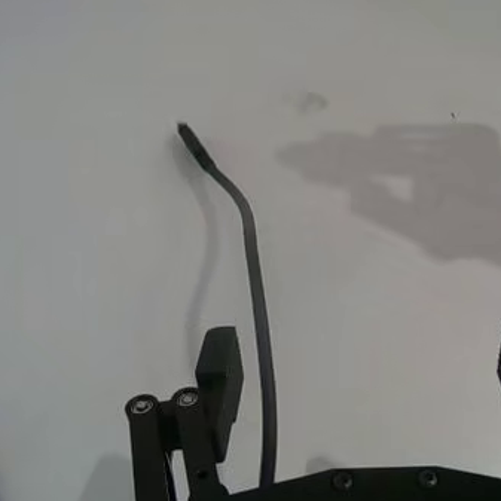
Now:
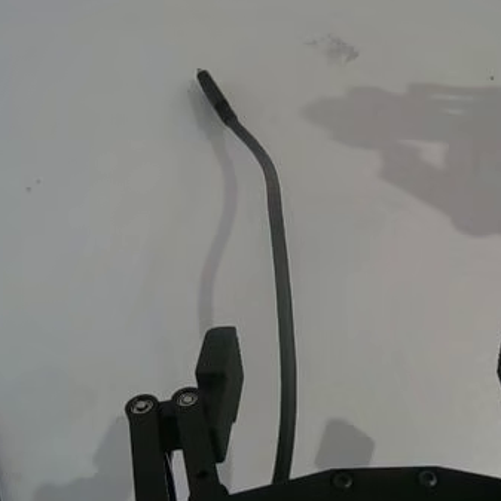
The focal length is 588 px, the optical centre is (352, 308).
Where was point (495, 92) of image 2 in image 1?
[456, 128]
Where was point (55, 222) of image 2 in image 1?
[48, 270]
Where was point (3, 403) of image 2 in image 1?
[2, 441]
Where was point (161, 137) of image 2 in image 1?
[145, 187]
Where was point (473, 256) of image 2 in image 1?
[442, 280]
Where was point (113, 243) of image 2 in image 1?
[103, 286]
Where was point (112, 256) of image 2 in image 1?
[102, 299]
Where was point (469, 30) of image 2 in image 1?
[429, 73]
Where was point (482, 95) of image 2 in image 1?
[444, 132]
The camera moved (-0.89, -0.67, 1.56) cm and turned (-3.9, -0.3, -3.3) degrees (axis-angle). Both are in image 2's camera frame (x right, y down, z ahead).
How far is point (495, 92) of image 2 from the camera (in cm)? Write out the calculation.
Same point in image 1: (456, 128)
Lens distortion: small
With the camera's turn undone = (456, 128) rotated by (3.9, 0.3, 3.3) degrees = (473, 90)
Parallax in x = 473 − 495 = -22 px
Pixels from centre = 473 − 352 = 121 px
Depth = (focal length × move right − pixels from centre × move ahead) / parallax = (588 × (-0.89) − 121 × 1.56) / (-22) = (-523.32 − 188.76) / (-22) = -712.08 / (-22) = 32.4 cm
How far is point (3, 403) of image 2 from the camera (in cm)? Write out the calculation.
Same point in image 1: (2, 441)
Lens distortion: small
With the camera's turn undone = (2, 441) rotated by (3.9, 0.3, 3.3) degrees = (4, 379)
Parallax in y = 379 − 403 = -24 px
Pixels from centre = 379 − 308 = 71 px
Depth = (focal length × move down − pixels from centre × move ahead) / parallax = (588 × (-0.67) − 71 × 1.56) / (-24) = (-393.96 − 110.76) / (-24) = -504.72 / (-24) = 21.0 cm
